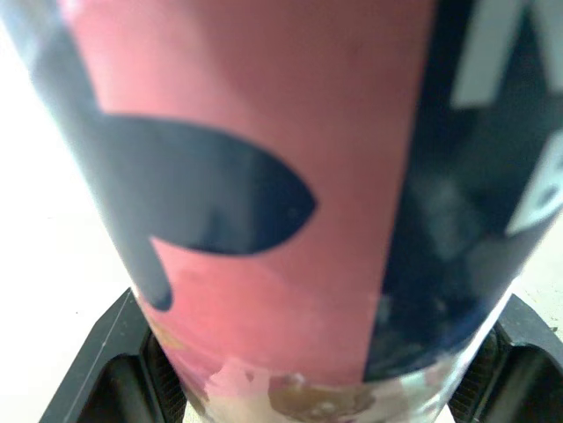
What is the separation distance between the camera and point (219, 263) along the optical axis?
0.137ft

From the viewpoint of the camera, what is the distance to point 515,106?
34 mm

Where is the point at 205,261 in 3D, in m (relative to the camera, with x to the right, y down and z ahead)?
(-0.009, 0.006, 0.042)

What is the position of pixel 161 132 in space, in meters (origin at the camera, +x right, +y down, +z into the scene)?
(-0.012, -0.008, 0.035)

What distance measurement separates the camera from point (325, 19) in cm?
2.8

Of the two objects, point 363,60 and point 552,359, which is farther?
point 552,359

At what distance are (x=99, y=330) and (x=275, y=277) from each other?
0.043m

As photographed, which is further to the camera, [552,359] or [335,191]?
[552,359]

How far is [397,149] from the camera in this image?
0.110 ft

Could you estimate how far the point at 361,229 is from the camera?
3.7 centimetres

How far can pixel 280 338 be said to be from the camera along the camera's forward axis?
0.157 feet

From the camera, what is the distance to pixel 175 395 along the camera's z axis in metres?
0.070

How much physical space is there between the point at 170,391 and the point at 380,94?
0.220 feet

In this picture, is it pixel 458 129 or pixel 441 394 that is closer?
pixel 458 129

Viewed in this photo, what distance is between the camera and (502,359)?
60 millimetres

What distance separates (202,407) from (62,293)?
71 millimetres

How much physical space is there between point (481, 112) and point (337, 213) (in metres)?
0.017

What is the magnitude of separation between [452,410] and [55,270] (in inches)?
4.78

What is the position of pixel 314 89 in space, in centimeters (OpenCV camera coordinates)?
(0.3, -1.1, 3.1)

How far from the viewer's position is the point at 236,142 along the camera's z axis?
3.4cm
